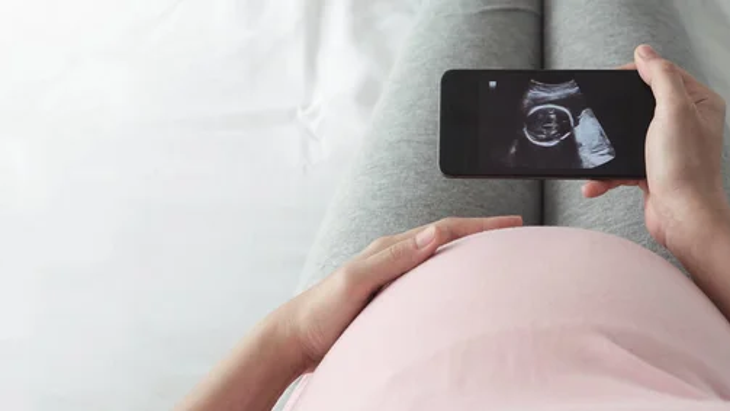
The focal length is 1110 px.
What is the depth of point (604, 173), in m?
0.722
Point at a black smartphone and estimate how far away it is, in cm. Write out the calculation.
Pixel: (544, 124)
Edge pixels: (440, 124), (649, 124)
Size in pixels = 649 - 440 = 209 px
True size ≈ 13.8 cm
Distance = focal length · true size / size in pixels = 1110 · 13.8 / 209 = 73.3 cm
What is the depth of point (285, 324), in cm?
71.4
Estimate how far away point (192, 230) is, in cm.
92.9
